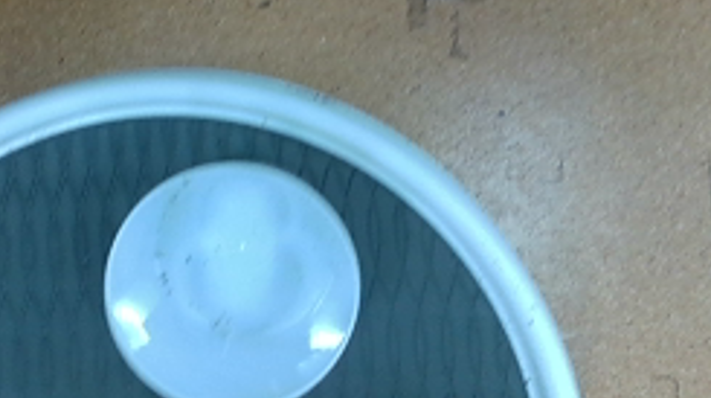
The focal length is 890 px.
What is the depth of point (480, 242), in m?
0.324
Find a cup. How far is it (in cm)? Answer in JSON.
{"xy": [233, 277], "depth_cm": 32.3}
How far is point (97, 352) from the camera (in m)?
0.334
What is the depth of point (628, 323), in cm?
50.4
